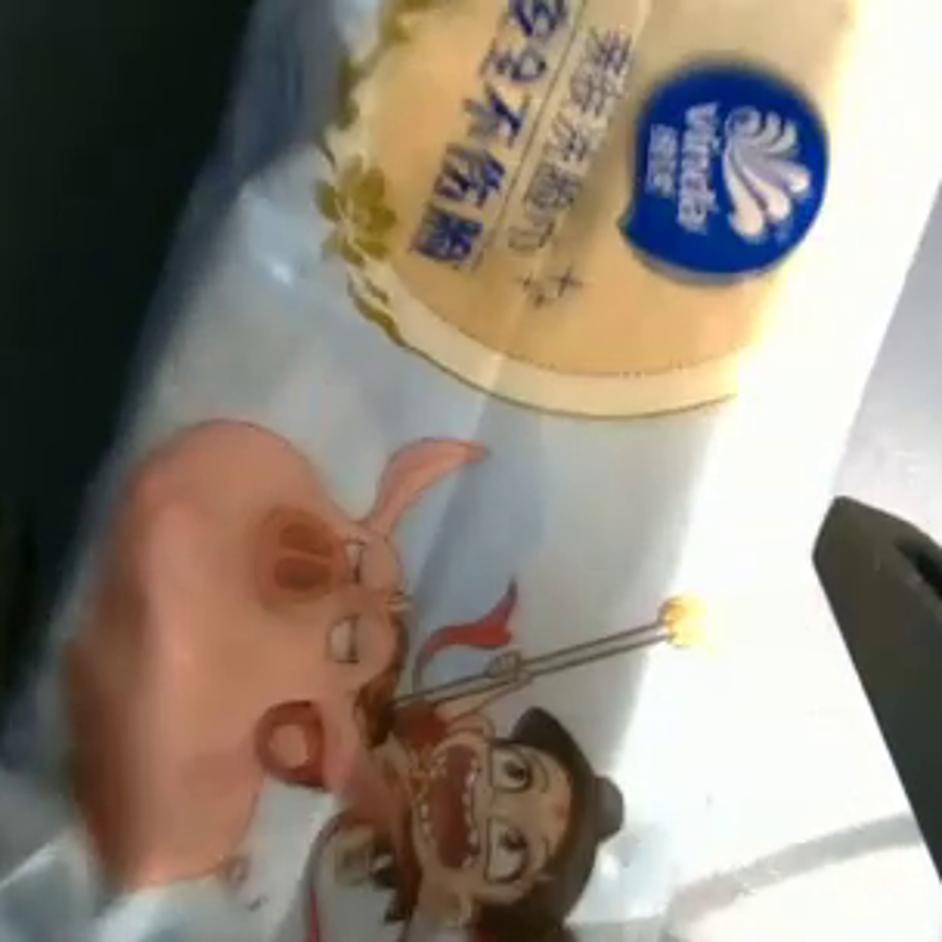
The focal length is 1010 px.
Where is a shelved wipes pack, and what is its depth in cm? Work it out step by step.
Position in the image: (556, 212)
Endpoints: (139, 393), (750, 606)
Size in pixels = √((750 − 139)² + (606 − 393)²) = 647 px
Real size ≈ 7.3 cm
Depth = focal length × real size / size in pixels = 1010 × 7.3 / 647 = 11.4 cm
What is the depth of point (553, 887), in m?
0.101
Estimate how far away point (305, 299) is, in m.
0.115
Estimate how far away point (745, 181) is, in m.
0.101
